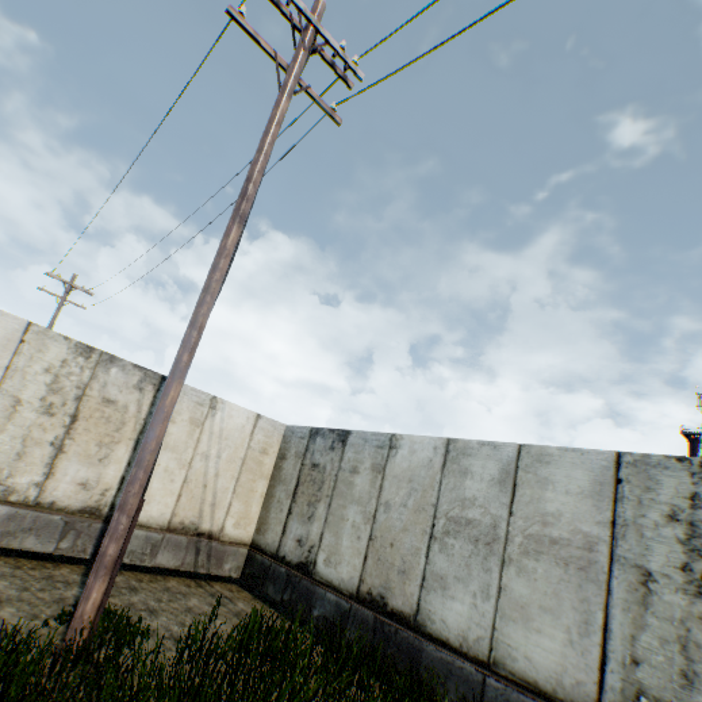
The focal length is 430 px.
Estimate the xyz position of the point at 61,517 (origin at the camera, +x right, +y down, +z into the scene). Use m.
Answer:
(-5.13, 2.96, 7.16)

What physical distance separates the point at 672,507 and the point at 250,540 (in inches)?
316

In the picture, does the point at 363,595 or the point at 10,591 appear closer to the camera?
the point at 10,591

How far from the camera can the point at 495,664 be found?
17.7 ft

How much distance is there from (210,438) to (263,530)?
2459mm

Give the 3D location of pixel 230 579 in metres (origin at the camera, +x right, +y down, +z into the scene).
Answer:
(-2.83, 5.39, 9.69)

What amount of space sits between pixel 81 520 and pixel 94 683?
15.6 feet

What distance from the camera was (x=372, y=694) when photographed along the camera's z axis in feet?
15.5

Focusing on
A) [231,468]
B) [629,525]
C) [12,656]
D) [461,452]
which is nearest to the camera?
[12,656]

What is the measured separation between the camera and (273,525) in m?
9.40

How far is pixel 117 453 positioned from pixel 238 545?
350 centimetres

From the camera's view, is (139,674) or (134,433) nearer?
(139,674)

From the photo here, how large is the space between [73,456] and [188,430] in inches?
86.1

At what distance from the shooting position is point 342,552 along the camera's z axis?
7764mm

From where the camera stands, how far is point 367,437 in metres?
8.58

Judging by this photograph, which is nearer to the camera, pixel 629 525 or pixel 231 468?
pixel 629 525

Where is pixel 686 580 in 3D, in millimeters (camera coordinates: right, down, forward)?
(3446, 2395, 4607)

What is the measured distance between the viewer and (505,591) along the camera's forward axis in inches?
224

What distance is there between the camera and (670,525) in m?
4.90

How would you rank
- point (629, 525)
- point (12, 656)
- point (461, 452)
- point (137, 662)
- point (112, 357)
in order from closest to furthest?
point (12, 656), point (137, 662), point (629, 525), point (461, 452), point (112, 357)

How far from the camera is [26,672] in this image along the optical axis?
306 centimetres

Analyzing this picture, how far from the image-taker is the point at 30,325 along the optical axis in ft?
23.5

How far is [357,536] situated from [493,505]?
8.63 feet
